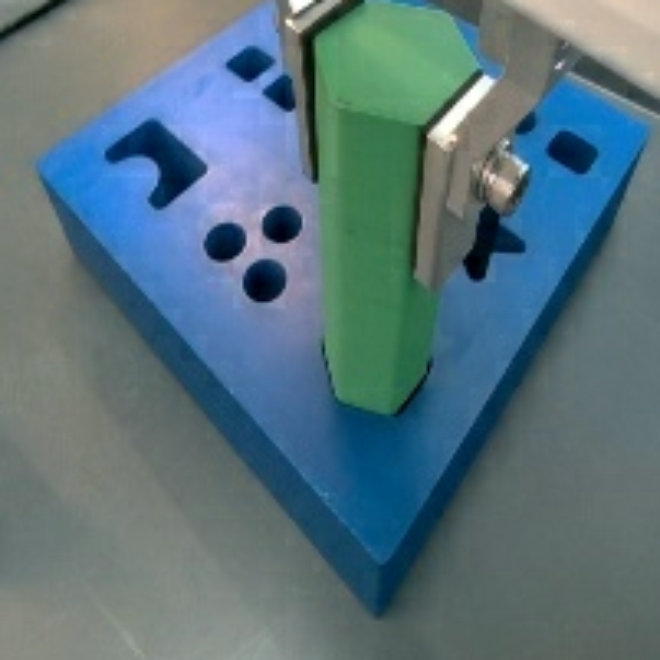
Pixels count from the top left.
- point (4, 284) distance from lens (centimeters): 29.1
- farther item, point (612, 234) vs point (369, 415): point (612, 234)
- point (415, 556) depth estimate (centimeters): 20.9
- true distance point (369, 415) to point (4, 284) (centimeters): 22.4
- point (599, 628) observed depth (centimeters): 19.8
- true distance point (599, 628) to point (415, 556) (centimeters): 7.5
